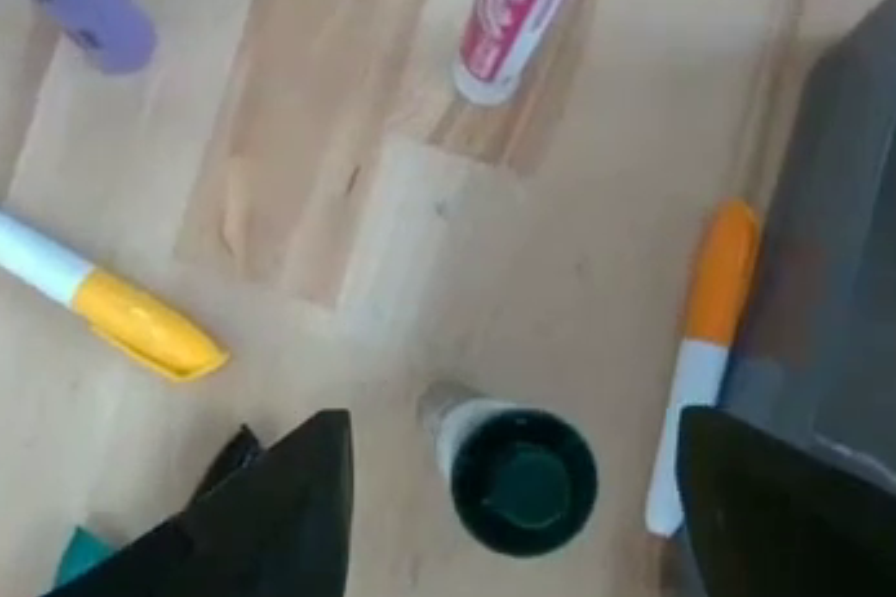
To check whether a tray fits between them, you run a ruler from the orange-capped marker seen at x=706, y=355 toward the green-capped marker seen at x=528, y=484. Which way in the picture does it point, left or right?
Left
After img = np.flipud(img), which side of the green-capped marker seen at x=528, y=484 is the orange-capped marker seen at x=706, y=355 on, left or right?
Right
